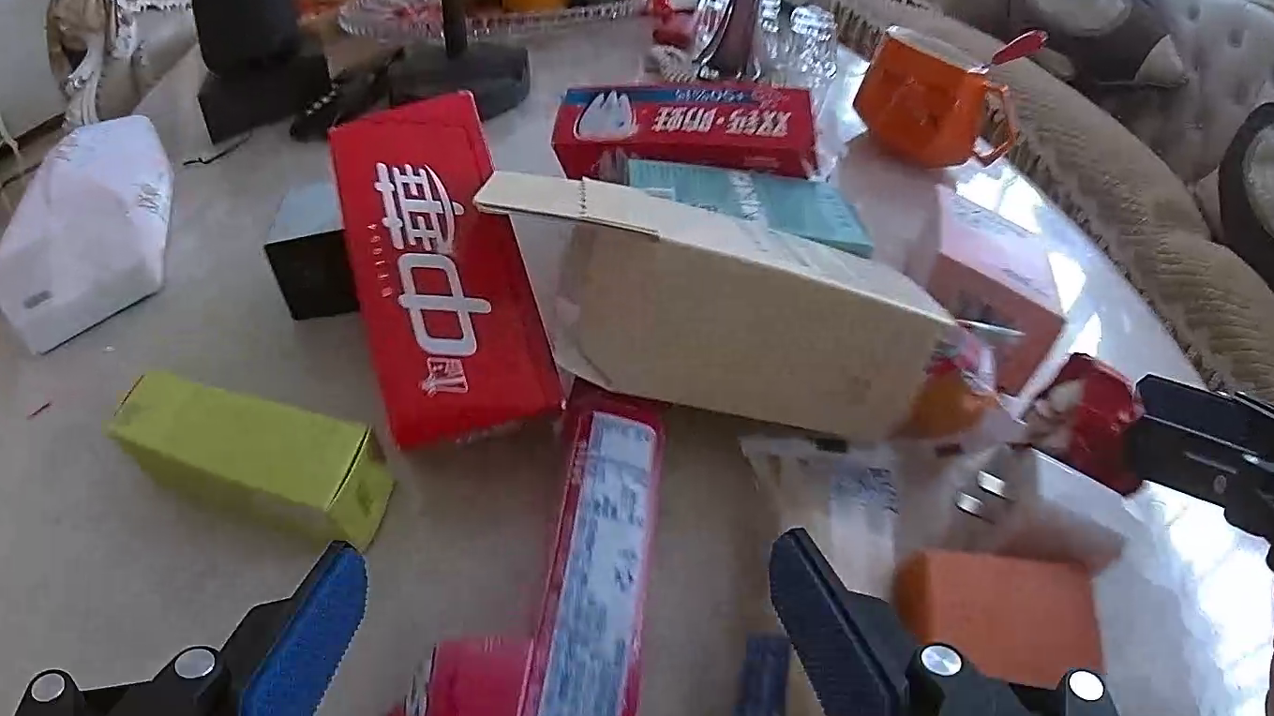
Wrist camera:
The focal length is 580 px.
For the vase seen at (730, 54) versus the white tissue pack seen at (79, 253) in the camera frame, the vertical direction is up.
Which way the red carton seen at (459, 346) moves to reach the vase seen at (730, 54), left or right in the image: right.
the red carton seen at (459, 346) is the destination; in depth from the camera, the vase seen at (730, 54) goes closer
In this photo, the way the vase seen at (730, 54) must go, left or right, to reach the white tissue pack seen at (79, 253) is left.
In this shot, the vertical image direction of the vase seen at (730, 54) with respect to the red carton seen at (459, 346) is up.
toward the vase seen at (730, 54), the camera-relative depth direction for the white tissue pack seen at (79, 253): farther
